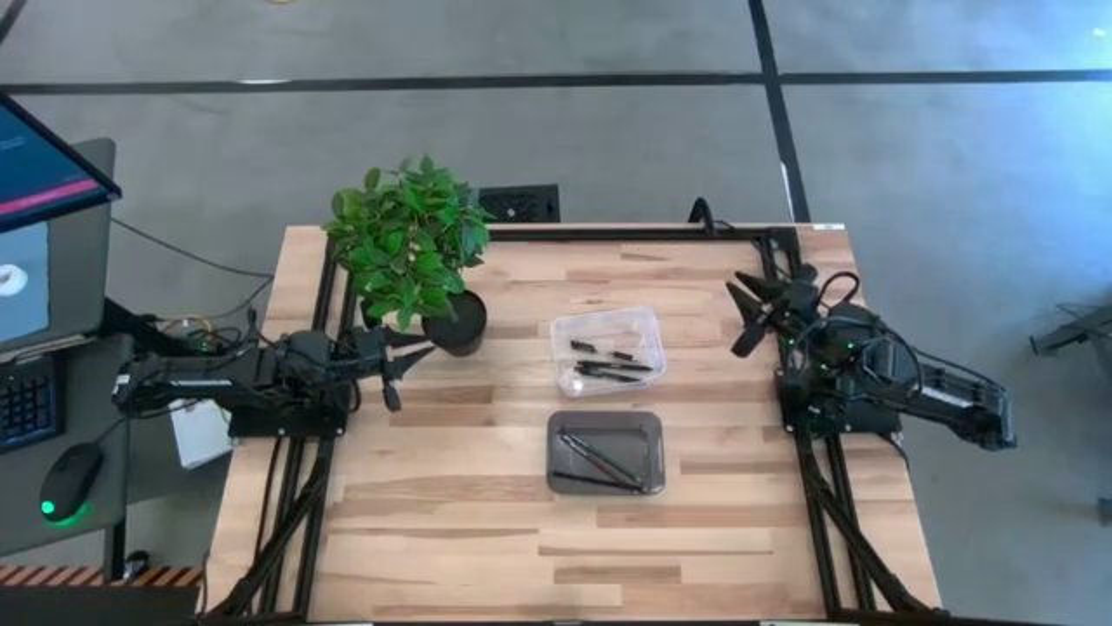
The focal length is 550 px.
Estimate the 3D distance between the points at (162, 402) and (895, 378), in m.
1.146
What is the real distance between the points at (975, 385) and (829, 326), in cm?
26.0
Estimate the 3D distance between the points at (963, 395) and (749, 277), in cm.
35.2
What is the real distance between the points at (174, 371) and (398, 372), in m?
0.334
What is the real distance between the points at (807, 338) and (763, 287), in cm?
10.9
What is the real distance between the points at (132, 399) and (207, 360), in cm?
13.5
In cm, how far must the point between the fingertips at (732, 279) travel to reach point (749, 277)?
2.7
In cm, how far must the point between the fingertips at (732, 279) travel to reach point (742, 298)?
4.5
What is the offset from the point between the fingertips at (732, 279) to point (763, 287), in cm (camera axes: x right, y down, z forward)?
4.7, 1.5, -1.3
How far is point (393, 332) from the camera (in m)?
0.896
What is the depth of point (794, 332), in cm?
84.9
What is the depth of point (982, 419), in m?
0.847
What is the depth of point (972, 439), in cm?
89.3
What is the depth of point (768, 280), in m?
0.895
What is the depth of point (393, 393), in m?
0.859
